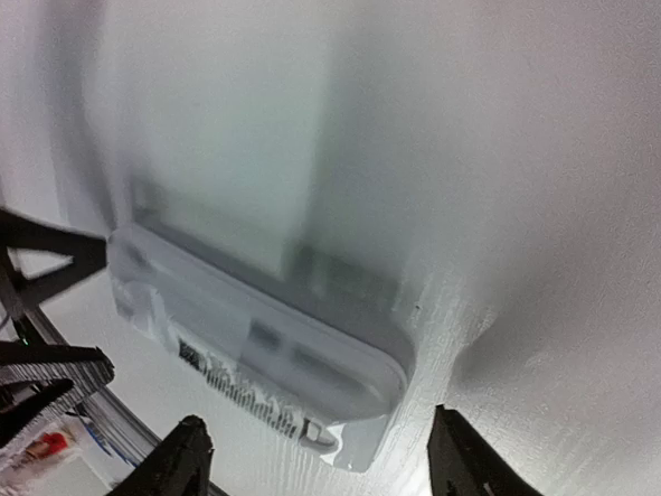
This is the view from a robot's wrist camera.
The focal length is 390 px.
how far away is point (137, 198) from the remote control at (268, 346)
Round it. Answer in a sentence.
The vector from the remote control at (268, 346) to point (137, 198) has a length of 9 cm.
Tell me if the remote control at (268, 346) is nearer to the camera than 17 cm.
yes
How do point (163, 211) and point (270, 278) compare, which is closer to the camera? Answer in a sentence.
Comparing point (163, 211) and point (270, 278), the smaller distance from the camera belongs to point (270, 278).
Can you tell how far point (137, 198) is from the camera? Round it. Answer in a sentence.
From the lens, point (137, 198) is about 15 cm away.
